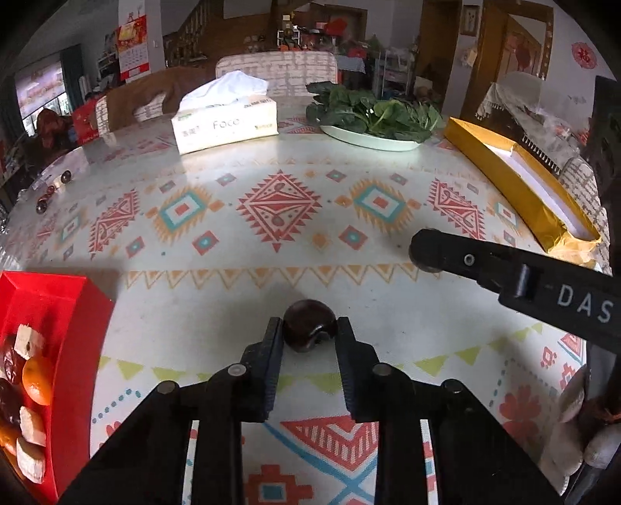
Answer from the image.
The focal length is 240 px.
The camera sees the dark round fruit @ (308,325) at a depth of 11 centimeters.
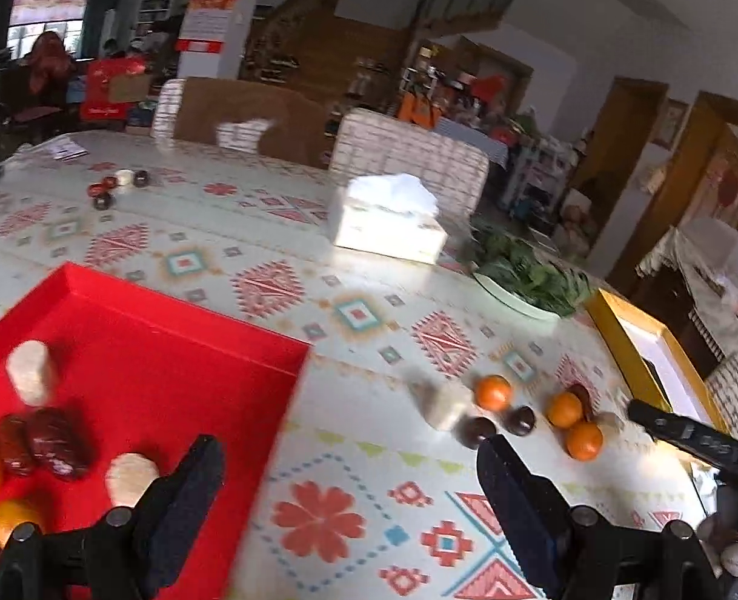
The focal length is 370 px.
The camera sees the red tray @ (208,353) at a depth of 26 centimeters.
